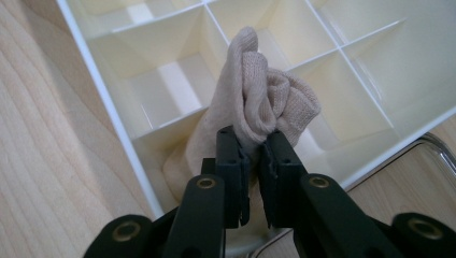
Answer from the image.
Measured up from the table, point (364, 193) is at 0mm.
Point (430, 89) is 35mm above the table.
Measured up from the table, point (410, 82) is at 24mm.
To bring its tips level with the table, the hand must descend 53mm.
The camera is 160mm above the table.
